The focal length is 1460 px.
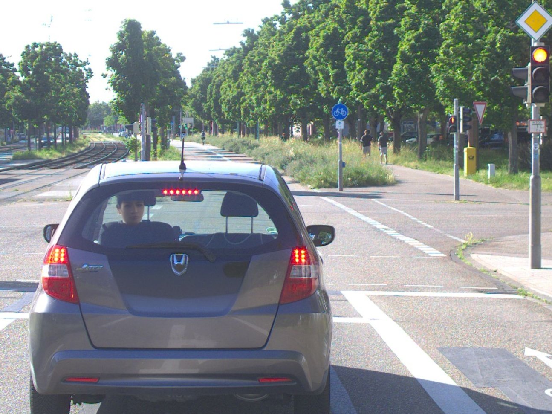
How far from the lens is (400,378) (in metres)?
10.6

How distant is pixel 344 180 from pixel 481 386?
46.1 meters

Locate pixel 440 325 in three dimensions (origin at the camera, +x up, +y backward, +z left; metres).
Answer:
(-1.12, -13.89, -1.56)

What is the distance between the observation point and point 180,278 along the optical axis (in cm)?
768

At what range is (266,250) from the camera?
911cm

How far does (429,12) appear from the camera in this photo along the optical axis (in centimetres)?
6875

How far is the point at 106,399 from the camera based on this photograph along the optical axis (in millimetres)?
7862

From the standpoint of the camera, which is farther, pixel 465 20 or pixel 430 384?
pixel 465 20

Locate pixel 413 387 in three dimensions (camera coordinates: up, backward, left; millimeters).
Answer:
(-1225, -9990, -940)

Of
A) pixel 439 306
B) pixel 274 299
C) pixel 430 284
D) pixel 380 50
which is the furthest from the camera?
pixel 380 50

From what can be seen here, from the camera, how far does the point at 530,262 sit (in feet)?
73.0

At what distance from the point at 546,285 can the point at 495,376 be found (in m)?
8.46

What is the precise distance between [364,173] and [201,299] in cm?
4901

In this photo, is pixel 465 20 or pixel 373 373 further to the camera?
pixel 465 20

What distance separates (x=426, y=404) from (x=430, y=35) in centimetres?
5904

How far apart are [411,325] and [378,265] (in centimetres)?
774

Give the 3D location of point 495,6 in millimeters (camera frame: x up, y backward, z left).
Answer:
(7629, -55899, -8384)

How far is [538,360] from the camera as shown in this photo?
38.0ft

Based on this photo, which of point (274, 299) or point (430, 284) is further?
point (430, 284)

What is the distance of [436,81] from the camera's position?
6790cm

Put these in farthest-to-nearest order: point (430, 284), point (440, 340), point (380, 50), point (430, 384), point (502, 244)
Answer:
point (380, 50) > point (502, 244) > point (430, 284) > point (440, 340) > point (430, 384)

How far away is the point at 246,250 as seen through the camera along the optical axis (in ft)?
29.8

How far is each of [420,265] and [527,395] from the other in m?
12.3
